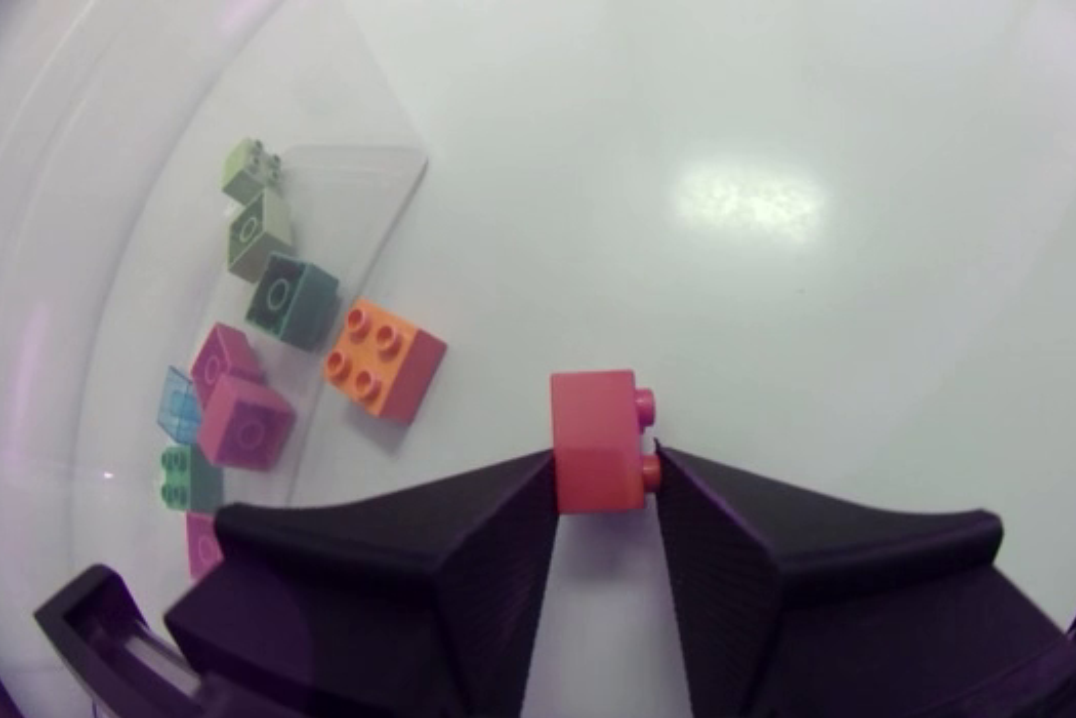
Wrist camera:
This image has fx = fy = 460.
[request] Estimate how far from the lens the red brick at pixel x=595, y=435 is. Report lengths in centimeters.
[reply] I'd say 10 cm.
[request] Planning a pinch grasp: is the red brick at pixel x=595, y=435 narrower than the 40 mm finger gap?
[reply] Yes
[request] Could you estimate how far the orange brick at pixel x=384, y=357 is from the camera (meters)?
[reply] 0.14 m or so.
